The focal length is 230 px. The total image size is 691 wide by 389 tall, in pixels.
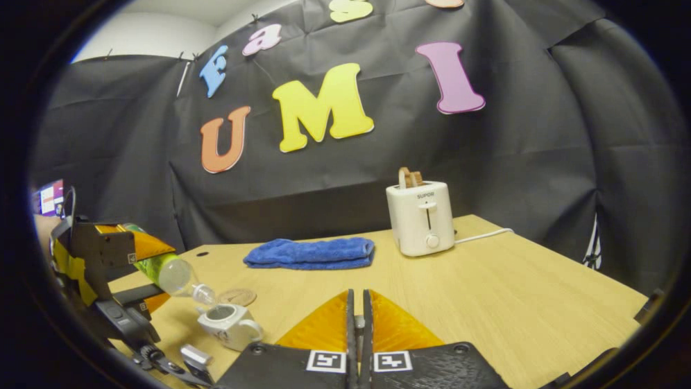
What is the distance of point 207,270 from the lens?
528 mm

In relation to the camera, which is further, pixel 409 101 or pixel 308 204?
pixel 308 204

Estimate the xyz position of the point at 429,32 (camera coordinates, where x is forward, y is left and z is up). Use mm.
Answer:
(561, -294, 685)

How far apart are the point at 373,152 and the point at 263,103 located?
0.54 metres

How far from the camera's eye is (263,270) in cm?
50.7

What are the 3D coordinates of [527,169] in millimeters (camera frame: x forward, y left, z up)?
(513, -561, 89)

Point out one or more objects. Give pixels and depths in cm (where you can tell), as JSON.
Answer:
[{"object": "teapot", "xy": [229, 324], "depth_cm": 17.5}, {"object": "white toaster", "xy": [420, 219], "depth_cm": 43.1}, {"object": "bottle", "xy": [173, 274]}, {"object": "desk", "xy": [484, 286], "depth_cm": 25.5}, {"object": "folded blue towel", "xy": [311, 252], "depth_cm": 49.4}, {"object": "white cord", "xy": [484, 236]}]

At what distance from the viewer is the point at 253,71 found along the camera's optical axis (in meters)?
0.85

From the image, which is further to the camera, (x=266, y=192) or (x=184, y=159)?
(x=184, y=159)

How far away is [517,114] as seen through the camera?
492mm

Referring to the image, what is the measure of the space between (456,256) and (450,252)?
3.1 cm

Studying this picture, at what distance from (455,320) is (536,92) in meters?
0.77

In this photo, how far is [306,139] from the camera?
2.538ft

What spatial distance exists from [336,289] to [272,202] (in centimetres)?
53.2

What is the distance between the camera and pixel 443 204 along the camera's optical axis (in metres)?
0.42

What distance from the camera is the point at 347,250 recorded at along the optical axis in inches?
18.94

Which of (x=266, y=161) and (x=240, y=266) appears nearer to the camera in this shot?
(x=240, y=266)

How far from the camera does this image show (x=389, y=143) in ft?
2.19
